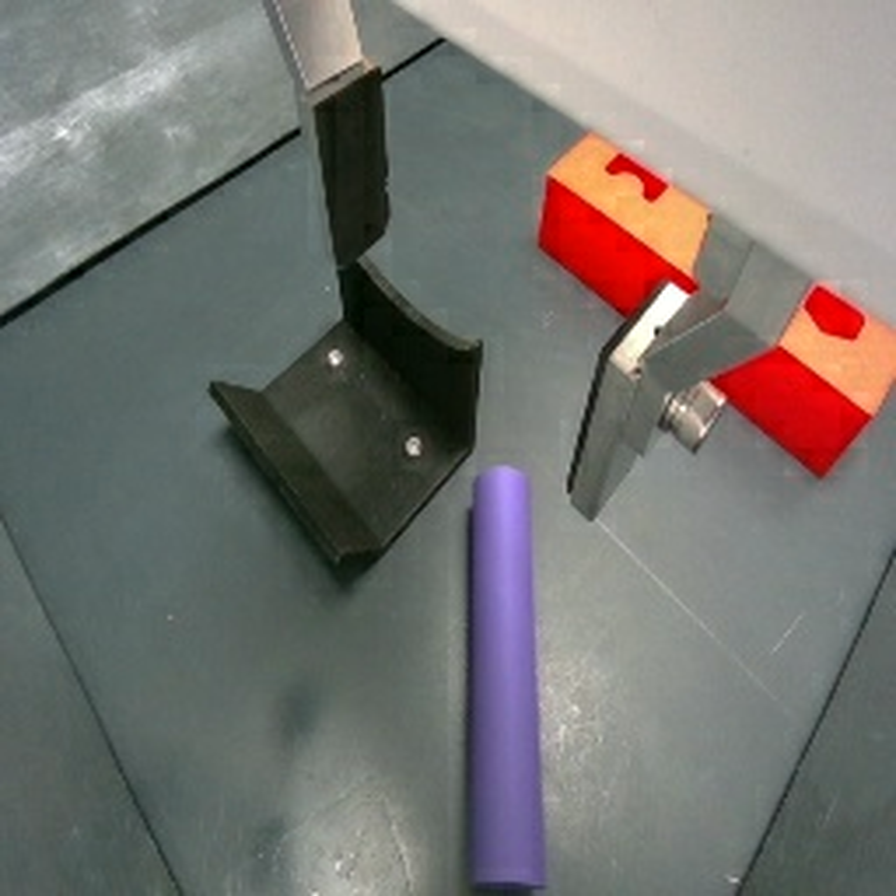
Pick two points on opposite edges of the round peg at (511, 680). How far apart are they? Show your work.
True size ~ 3.3 cm
Edges: (467, 680), (537, 680)
Apparent size = 537 - 467 = 70 px
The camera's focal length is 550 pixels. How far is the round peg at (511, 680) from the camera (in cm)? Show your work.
Distance from the camera = focal length * true size / apparent size = 550 * 3.3 / 70 = 25.9 cm
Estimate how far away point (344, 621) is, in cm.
29.6
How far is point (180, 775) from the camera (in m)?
0.262
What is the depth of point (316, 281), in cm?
40.8
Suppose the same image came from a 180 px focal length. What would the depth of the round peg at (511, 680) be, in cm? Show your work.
Distance from the camera = focal length * true size / apparent size = 180 * 3.3 / 70 = 8.5 cm
